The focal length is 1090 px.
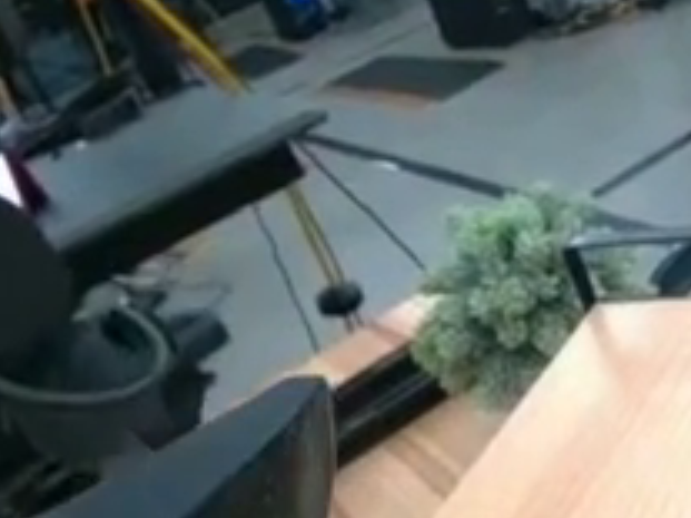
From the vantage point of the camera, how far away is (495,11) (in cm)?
471.3

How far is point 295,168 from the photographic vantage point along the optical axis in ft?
3.622

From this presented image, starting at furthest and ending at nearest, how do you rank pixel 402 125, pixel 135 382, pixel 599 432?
pixel 402 125
pixel 135 382
pixel 599 432

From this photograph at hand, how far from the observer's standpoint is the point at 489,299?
616 mm

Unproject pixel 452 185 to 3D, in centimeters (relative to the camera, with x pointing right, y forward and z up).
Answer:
(36.9, 361.3, 24.6)

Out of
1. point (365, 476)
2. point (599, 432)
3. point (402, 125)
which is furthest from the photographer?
point (402, 125)

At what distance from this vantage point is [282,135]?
3.575ft

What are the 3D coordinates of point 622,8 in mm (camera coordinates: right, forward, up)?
(1192, 4489, 1079)

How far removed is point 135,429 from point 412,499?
0.233 m

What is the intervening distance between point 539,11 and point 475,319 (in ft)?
14.113

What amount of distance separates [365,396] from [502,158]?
2899 millimetres

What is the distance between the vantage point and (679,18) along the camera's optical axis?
4212 millimetres

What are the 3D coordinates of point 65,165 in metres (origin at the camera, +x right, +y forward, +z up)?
(-0.306, 1.310, 0.107)

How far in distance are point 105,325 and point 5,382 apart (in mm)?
60

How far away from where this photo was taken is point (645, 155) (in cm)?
313.5

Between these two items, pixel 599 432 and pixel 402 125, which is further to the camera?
pixel 402 125

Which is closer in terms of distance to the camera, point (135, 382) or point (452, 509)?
point (452, 509)

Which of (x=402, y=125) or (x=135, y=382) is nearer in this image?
(x=135, y=382)

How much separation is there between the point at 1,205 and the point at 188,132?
78.1 centimetres

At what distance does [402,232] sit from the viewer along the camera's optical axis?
3408 millimetres

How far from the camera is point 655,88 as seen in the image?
3618 millimetres

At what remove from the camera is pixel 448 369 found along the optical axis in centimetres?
65.2

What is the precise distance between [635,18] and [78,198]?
148.13 inches
